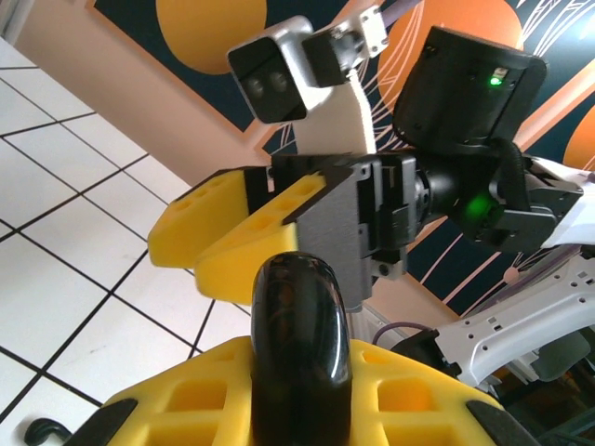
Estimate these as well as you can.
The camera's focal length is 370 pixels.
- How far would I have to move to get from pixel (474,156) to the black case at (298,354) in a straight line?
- It comes to 21.1cm.
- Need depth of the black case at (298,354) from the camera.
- It's roughly 6.5cm from the lens.
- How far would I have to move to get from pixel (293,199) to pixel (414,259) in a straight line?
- Straight line: 63.9cm.
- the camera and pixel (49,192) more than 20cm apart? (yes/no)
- yes
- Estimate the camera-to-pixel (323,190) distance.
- Somewhere near 14.2cm.
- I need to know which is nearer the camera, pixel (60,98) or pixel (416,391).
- Pixel (416,391).
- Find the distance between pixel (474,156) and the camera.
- Approximately 23.1cm.
